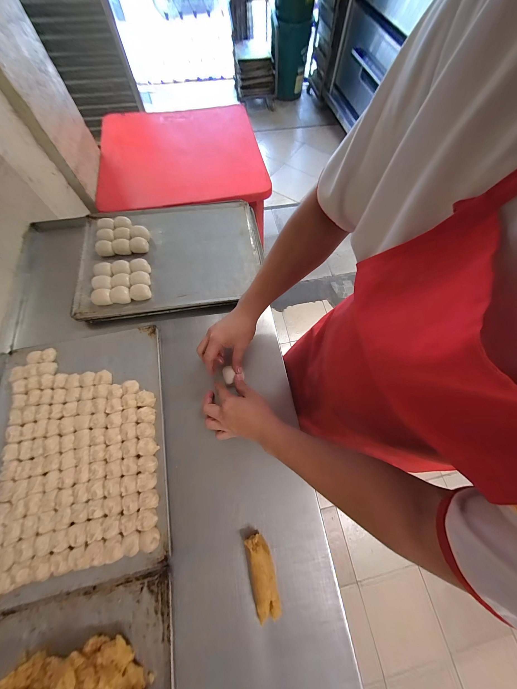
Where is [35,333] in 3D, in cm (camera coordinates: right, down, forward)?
(-53.3, -2.6, 53.8)

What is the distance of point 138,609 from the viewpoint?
1.185 feet

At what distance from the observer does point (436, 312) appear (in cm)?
15.9

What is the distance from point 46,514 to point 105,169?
1412 mm

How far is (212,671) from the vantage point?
34.6 cm

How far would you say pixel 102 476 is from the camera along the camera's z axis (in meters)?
0.41

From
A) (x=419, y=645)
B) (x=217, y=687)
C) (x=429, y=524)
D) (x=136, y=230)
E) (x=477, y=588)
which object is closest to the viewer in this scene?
(x=477, y=588)

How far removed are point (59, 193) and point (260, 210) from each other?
785mm

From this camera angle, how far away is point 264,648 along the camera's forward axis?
1.166 ft

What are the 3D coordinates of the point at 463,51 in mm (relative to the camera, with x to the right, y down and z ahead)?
(124, -177, 136)

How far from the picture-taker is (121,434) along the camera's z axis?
17.25 inches

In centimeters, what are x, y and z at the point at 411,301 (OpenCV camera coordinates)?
(12.6, -3.6, 18.5)

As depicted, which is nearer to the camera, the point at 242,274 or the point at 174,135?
the point at 242,274

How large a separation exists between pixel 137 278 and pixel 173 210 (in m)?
0.26

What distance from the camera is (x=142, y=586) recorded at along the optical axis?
0.37 metres

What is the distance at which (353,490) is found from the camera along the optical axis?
0.951 feet

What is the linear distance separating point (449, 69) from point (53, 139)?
3.999ft

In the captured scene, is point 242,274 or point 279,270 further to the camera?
point 242,274

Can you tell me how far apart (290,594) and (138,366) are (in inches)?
19.90

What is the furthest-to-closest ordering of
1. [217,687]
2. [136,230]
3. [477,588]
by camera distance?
[136,230] → [217,687] → [477,588]

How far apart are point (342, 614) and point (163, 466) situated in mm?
393

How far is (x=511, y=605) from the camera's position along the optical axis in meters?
0.17

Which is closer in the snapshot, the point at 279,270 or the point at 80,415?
the point at 279,270
